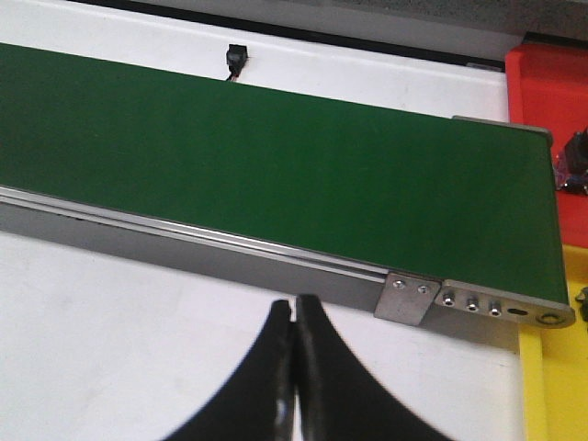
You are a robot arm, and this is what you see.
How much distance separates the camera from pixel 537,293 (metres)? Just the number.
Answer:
0.280
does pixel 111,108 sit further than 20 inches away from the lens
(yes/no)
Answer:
no
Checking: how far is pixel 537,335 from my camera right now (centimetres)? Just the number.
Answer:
30.5
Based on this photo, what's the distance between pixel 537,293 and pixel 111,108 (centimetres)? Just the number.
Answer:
34.1
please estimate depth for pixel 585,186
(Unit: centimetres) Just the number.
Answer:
39.9
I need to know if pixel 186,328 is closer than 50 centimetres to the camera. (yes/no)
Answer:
yes
